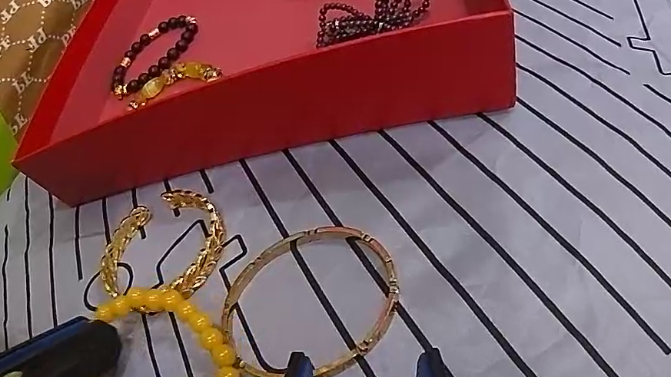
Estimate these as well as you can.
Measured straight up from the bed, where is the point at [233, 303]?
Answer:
It's 0.0 centimetres up.
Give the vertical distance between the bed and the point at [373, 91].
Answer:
Its height is 2.4 centimetres.
